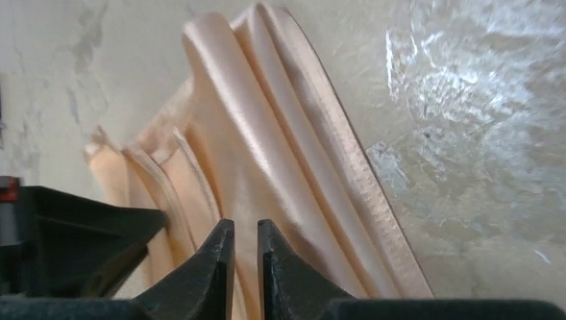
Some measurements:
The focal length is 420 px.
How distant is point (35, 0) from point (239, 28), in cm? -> That's roughly 31.9 cm.
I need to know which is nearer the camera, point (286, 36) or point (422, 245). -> Going with point (422, 245).
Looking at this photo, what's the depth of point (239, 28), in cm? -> It's roughly 19.0 cm from the lens.
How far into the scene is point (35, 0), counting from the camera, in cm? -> I'd say 39.6 cm.
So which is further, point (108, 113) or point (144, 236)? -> The more distant is point (108, 113).
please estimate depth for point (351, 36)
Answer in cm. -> Approximately 16.5 cm.
